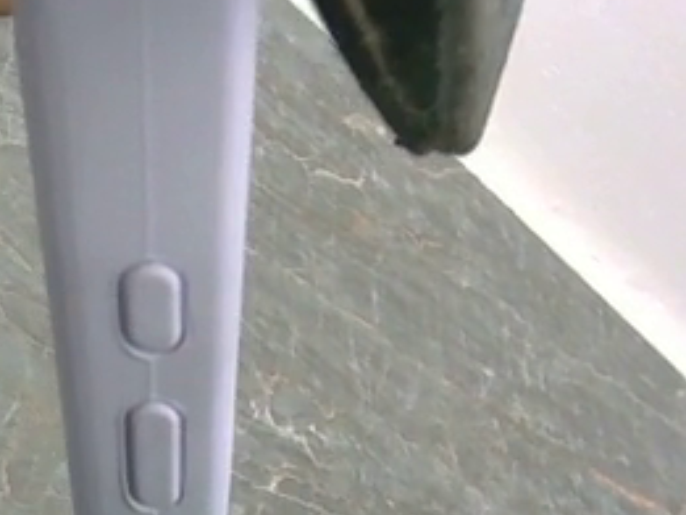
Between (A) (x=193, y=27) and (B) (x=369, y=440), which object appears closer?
(A) (x=193, y=27)

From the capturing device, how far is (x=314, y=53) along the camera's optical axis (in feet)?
2.045

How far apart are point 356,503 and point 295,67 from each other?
275 mm

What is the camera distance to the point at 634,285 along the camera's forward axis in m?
0.737

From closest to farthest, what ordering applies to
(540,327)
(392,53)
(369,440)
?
(392,53) < (369,440) < (540,327)

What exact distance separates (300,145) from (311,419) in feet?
0.576

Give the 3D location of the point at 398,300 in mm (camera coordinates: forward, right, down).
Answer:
(533, 27, 23)

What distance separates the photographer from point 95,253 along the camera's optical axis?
69mm

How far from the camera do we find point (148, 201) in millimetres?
68

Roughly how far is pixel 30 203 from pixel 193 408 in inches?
13.16

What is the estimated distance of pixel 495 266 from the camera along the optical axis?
628mm

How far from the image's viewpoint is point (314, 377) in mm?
452

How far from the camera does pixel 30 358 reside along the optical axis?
34.8cm

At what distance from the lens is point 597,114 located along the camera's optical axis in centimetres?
68.2

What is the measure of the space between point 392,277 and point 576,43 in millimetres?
211

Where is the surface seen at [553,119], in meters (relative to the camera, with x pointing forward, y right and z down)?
(0.688, 0.127, -0.083)

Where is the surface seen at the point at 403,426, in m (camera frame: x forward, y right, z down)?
(0.475, 0.027, 0.078)

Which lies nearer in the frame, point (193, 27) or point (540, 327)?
point (193, 27)

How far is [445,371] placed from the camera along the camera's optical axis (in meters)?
0.527

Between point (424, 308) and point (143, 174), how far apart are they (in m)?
0.484

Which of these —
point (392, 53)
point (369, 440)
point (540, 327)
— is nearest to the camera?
point (392, 53)

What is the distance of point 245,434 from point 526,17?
14.16 inches
